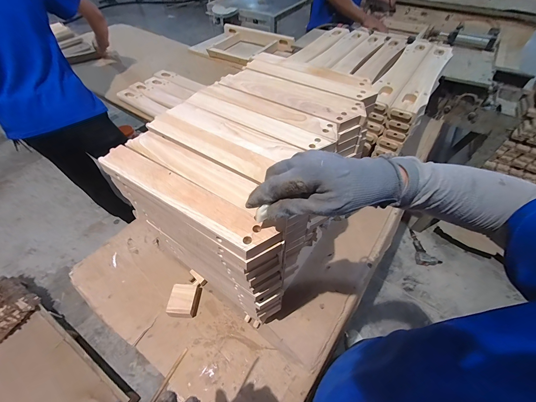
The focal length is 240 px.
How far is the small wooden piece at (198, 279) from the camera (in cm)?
57.1
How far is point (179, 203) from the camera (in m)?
0.306
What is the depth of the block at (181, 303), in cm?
53.8
